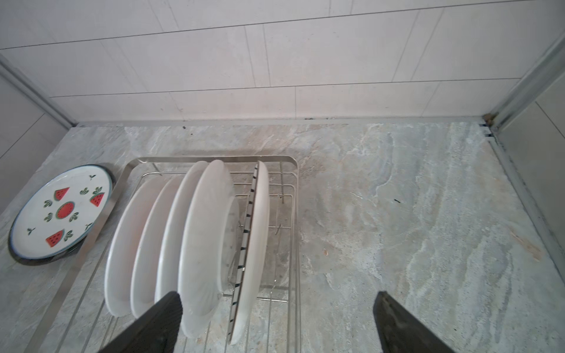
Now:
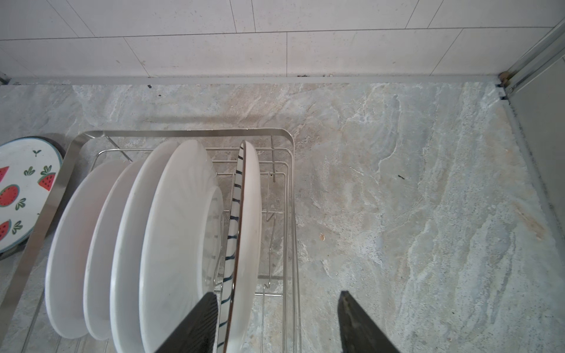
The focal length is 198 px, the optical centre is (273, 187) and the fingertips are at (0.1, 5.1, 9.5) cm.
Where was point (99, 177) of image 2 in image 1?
[148, 188]
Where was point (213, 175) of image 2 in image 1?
[233, 193]
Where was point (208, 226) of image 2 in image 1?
[225, 236]
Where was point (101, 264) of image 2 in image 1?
[146, 259]
